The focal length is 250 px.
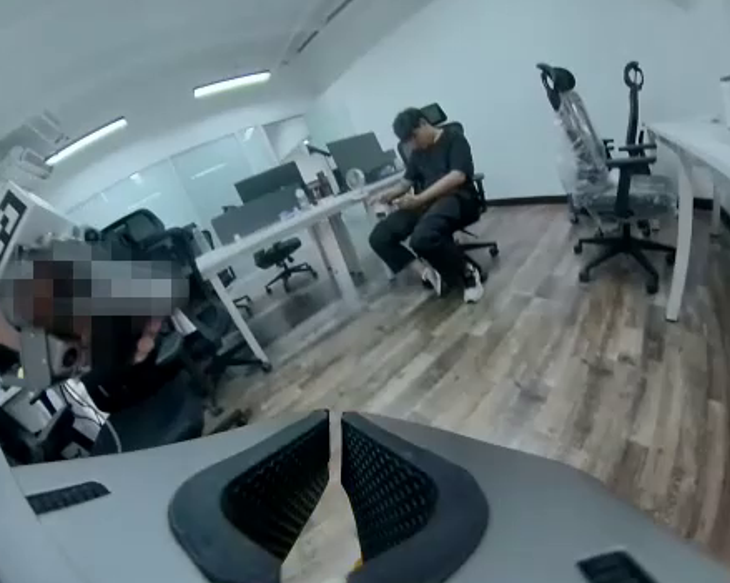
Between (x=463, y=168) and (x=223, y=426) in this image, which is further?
(x=463, y=168)

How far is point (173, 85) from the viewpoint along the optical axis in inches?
101.49

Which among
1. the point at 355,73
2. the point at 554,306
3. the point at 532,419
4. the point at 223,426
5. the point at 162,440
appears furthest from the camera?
the point at 355,73

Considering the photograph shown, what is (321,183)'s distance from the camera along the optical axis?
4542 mm

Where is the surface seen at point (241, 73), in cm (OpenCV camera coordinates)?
(-196.1, -369.7, 314.0)

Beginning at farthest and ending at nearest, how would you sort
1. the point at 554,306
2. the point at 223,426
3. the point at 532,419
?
the point at 554,306 → the point at 223,426 → the point at 532,419

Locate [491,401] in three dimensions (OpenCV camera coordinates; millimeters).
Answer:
(476, 404, 861)

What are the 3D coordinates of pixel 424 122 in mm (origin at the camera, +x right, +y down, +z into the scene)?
(413, -1105, 1471)

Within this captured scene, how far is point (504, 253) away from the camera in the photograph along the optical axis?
181.1cm

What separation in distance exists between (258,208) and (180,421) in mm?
1619

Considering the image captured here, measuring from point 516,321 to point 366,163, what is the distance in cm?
183.2

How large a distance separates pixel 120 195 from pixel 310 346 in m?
3.802

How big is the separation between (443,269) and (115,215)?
4.357m

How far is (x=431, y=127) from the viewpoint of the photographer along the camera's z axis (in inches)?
59.08

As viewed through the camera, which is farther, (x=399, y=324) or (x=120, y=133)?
(x=120, y=133)

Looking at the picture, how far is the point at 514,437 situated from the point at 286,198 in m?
2.027

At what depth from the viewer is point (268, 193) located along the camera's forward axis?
6.361ft

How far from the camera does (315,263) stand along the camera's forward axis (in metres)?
3.230

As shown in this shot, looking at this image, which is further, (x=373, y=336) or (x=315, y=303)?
(x=315, y=303)

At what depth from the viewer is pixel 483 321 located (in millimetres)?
1264

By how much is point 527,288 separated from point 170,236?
1928 millimetres

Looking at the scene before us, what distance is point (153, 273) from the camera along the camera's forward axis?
0.139 meters

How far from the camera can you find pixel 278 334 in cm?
188.3
